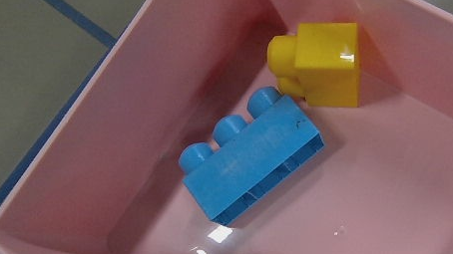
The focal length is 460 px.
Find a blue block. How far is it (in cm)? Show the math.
Pixel: (258, 154)
Opposite edges: (194, 197), (301, 110)
Size in pixels = √((301 - 194)² + (197 - 110)²) = 138 px
True size ≈ 9.5 cm
Depth = focal length · true size / size in pixels = 460 · 9.5 / 138 = 31.7 cm
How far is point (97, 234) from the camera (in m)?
0.349
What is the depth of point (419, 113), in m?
0.334
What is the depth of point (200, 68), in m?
0.348
